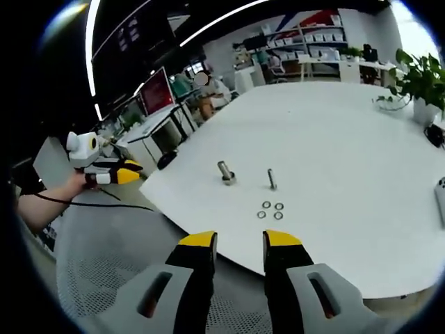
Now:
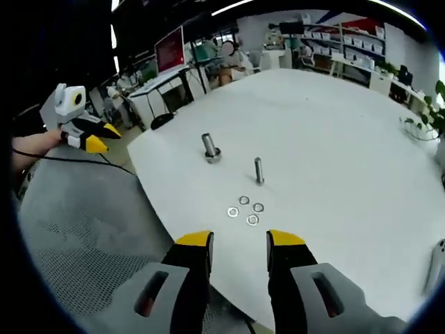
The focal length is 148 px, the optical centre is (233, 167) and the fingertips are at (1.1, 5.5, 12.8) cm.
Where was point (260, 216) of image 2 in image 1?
[283, 212]
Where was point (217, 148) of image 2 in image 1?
[231, 172]
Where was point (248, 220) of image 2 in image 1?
[275, 217]
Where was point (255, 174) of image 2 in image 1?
[269, 182]
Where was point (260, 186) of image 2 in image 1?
[275, 191]
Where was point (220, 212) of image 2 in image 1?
[250, 217]
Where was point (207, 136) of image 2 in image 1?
[222, 163]
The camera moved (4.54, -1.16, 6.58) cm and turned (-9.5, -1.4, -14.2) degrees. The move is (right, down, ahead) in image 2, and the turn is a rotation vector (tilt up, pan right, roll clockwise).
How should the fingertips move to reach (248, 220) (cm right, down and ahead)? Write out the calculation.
Match in image 1: (275, 217)
Lens distortion: too large to triangulate
Estimated depth: about 22.1 cm
Right of the camera: about 2.5 cm
Down from the camera: about 8.3 cm
From the fingertips = (right, down, depth) - fingertips = (2.5, 8.3, 22.1) - (1.1, 5.5, 12.8) = (1.4, 2.8, 9.3) cm
Between the fingers? no
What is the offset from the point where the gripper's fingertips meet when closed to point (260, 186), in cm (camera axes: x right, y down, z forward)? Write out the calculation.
Match in image 1: (275, 191)
Lens distortion: too large to triangulate
Estimated depth: about 26.0 cm
Right of the camera: about 4.9 cm
Down from the camera: about 3.4 cm
From the fingertips = (right, down, depth) - fingertips = (4.9, 3.4, 26.0) - (1.1, 5.5, 12.8) = (3.8, -2.1, 13.2) cm
Between the fingers? no
